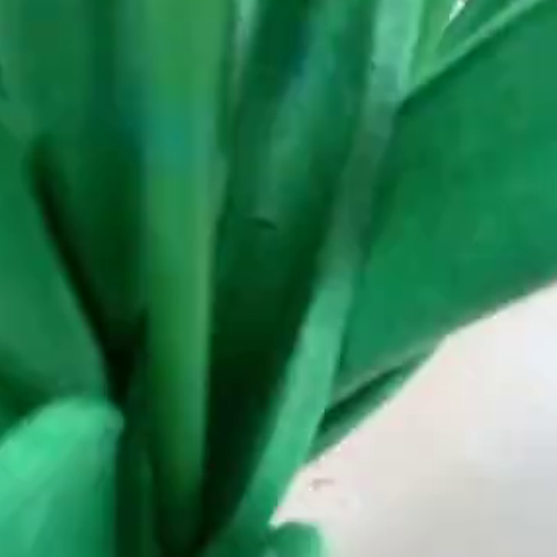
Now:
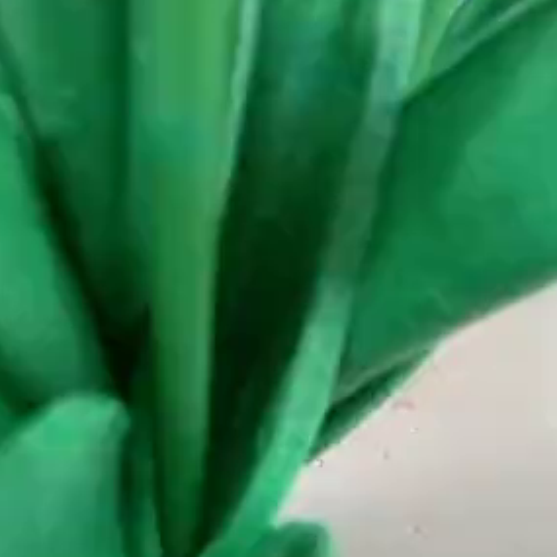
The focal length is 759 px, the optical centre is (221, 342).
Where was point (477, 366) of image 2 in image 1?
[381, 421]
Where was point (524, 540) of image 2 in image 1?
out of view
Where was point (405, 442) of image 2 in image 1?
[335, 520]
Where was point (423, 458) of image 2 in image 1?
[357, 531]
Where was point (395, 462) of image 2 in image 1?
[332, 544]
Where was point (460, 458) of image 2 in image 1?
[393, 519]
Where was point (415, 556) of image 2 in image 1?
out of view
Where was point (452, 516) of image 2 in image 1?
out of view
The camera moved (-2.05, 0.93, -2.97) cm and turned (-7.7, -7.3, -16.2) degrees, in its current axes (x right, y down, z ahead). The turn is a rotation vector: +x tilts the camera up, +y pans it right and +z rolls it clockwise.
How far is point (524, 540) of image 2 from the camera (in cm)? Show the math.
In image 1: out of view, so can't triangulate
Estimated depth ≈ 65.3 cm
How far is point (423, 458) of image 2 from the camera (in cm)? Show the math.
In image 1: (357, 531)
Lens distortion: small
Without the rotation = (357, 531) rotated by (7.7, 7.3, 16.2) degrees = (409, 474)
Shift in y = 474 − 458 = 16 px
Pixels from centre = 474 − 342 = 132 px
Depth = (focal length × move down − pixels from centre × move ahead) ÷ shift = (759 × 0.93 − 132 × (-2.97)) ÷ 16 = (705.87 − (-392.04)) ÷ 16 = 1097.91 ÷ 16 = 68.6 cm
